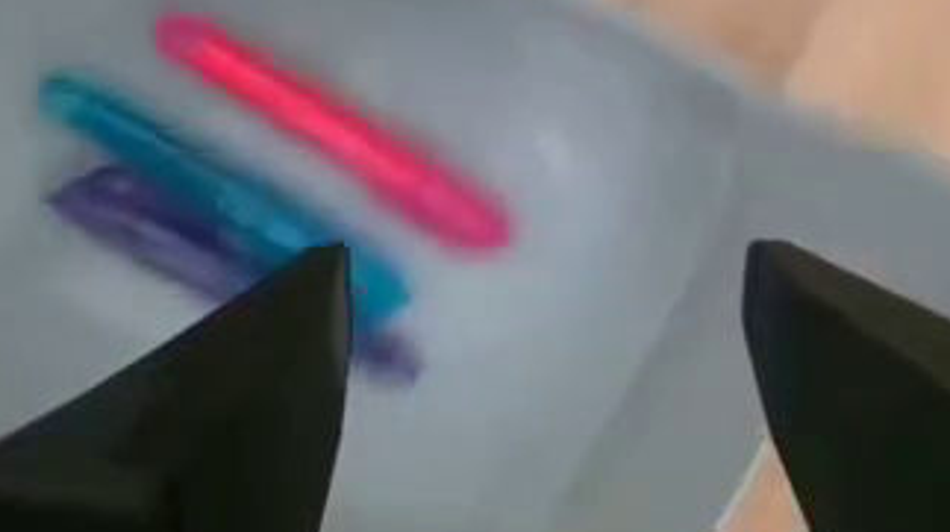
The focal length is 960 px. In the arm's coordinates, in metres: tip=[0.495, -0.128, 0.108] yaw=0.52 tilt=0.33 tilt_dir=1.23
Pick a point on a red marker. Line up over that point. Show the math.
Red marker: pixel (330, 133)
Spot straight below the gripper: (400, 156)
Error right in the picture: about -0.014 m
Error up in the picture: about 0.006 m
Picture right, in the arm's axes = (cos(yaw), sin(yaw)) = (cos(0.52), sin(0.52)) = (0.868, 0.497)
Picture up, in the arm's axes = (-sin(yaw), cos(yaw)) = (-0.497, 0.868)
Move = error right * picture right + error up * picture up = -0.014 * (0.868, 0.497) + 0.006 * (-0.497, 0.868) = (-0.015, -0.002) m
Target = tip + move = (0.495, -0.128) + (-0.015, -0.002) = (0.480, -0.130) m
Length of the move = sqrt((-0.015)^2 + (-0.002)^2) = 0.015 m
Lined up before the move (within 0.02 m)? 0.015 < 0.02, so yes
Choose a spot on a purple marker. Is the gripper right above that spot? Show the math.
Purple marker: pixel (175, 236)
Spot straight below the gripper: (400, 156)
Error right in the picture: about -0.047 m
Error up in the picture: about -0.016 m
Picture right, in the arm's axes = (cos(yaw), sin(yaw)) = (cos(0.52), sin(0.52)) = (0.868, 0.497)
Picture up, in the arm's axes = (-sin(yaw), cos(yaw)) = (-0.497, 0.868)
Move = error right * picture right + error up * picture up = -0.047 * (0.868, 0.497) + (-0.016) * (-0.497, 0.868) = (-0.033, -0.037) m
Target = tip + move = (0.495, -0.128) + (-0.033, -0.037) = (0.462, -0.165) m
Length of the move = sqrt((-0.033)^2 + (-0.037)^2) = 0.050 m
Lined up (within 0.02 m)? 0.050 >= 0.02, so no
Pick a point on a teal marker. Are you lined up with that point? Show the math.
Teal marker: pixel (183, 166)
Spot straight below the gripper: (400, 156)
Error right in the picture: about -0.044 m
Error up in the picture: about 0.000 m
Picture right, in the arm's axes = (cos(yaw), sin(yaw)) = (cos(0.52), sin(0.52)) = (0.868, 0.497)
Picture up, in the arm's axes = (-sin(yaw), cos(yaw)) = (-0.497, 0.868)
Move = error right * picture right + error up * picture up = -0.044 * (0.868, 0.497) + 0.000 * (-0.497, 0.868) = (-0.038, -0.022) m
Target = tip + move = (0.495, -0.128) + (-0.038, -0.022) = (0.457, -0.150) m
Length of the move = sqrt((-0.038)^2 + (-0.022)^2) = 0.044 m
Lined up (within 0.02 m)? 0.044 >= 0.02, so no
